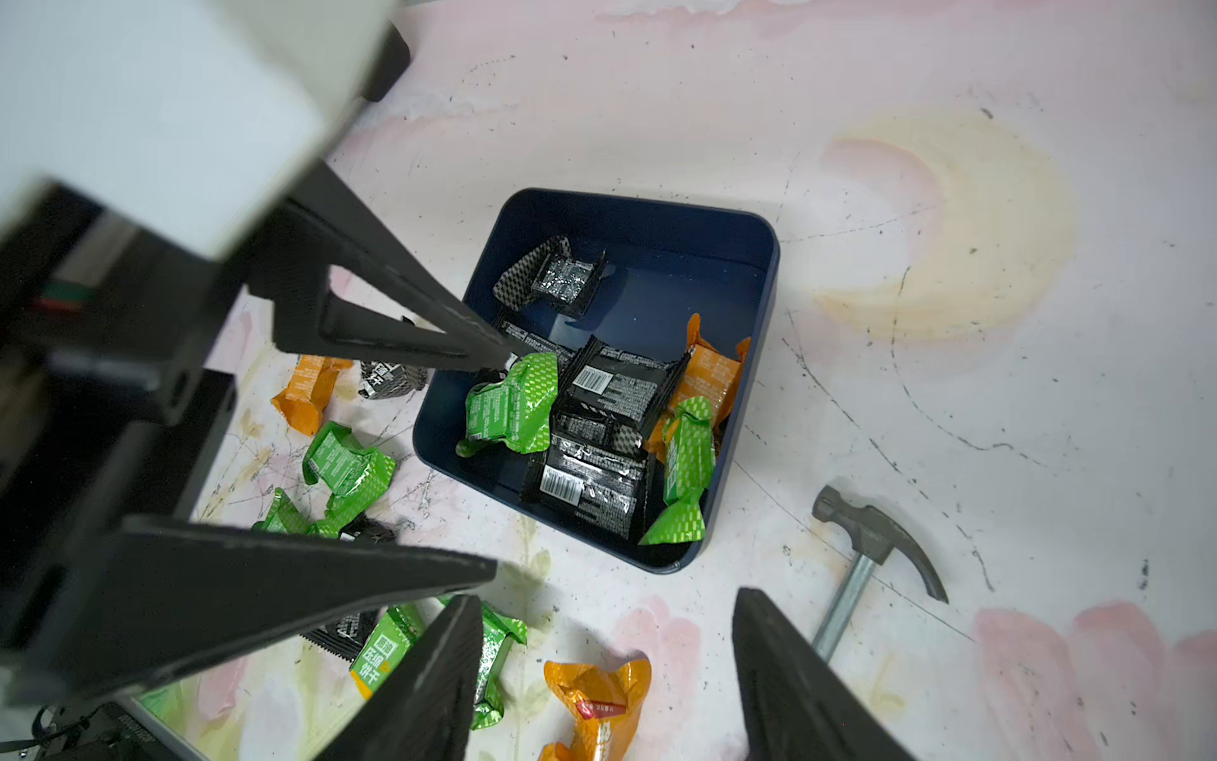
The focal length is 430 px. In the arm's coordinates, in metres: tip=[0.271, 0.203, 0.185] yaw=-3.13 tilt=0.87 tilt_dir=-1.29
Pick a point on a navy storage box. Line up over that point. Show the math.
Navy storage box: pixel (657, 264)
Going straight down, the gripper lands at: (693, 575)
Offset right in the image ≈ -0.013 m
Offset up in the image ≈ 0.192 m
Image right, in the arm's axes = (cos(yaw), sin(yaw)) = (cos(-3.13), sin(-3.13)) = (-1.000, -0.012)
Image up, in the arm's axes = (-sin(yaw), cos(yaw)) = (0.012, -1.000)
Move = offset right * image right + offset up * image up = -0.013 * (-1.000, -0.012) + 0.192 * (0.012, -1.000) = (0.015, -0.192) m
Goal = tip + move = (0.271, 0.203) + (0.015, -0.192) = (0.286, 0.011) m
Length of the move = sqrt(0.015^2 + (-0.192)^2) = 0.193 m
Lined up before the move (within 0.02 m)? 0.193 >= 0.02, so no
